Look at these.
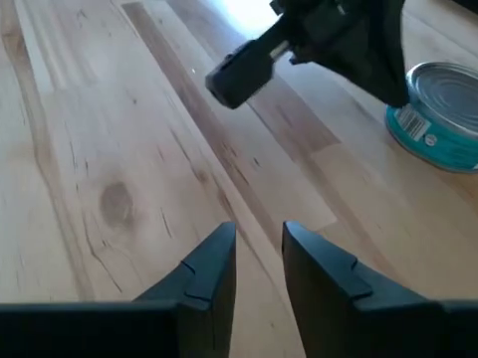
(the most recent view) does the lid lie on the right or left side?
right

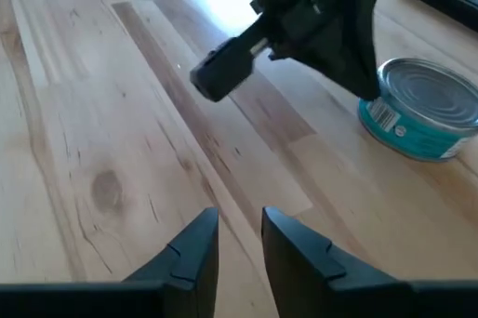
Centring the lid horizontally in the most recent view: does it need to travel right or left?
left

